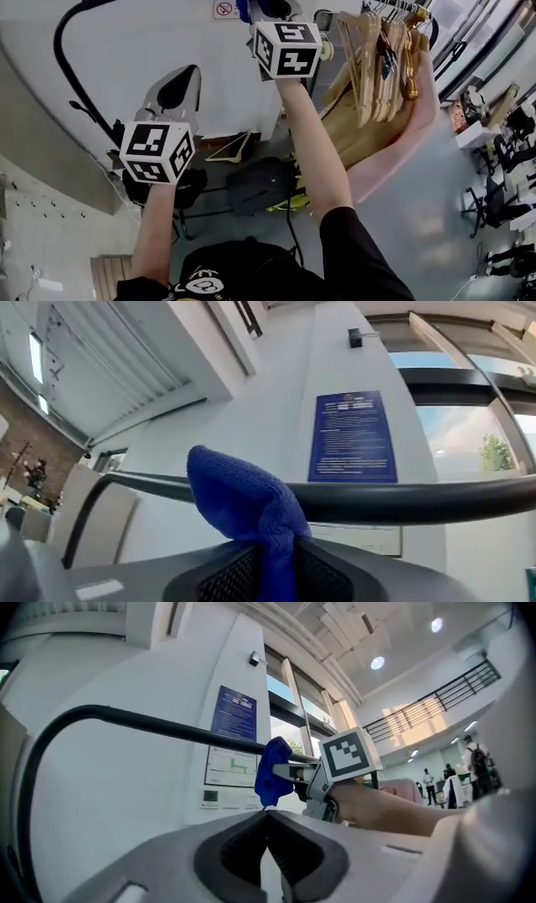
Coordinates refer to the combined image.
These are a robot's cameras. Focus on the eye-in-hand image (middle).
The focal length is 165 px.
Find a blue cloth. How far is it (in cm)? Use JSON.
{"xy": [245, 500], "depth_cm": 9.8}
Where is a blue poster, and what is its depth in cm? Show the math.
Location: (350, 438)
Opposite edges: (313, 437), (389, 437)
Span in pixels = 389 - 313 = 76 px
True span ≈ 28.6 cm
Distance = focal length · true span / span in pixels = 165 · 28.6 / 76 = 62.1 cm
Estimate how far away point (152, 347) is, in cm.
102.8
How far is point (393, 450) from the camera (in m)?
0.50
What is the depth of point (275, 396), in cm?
91.7
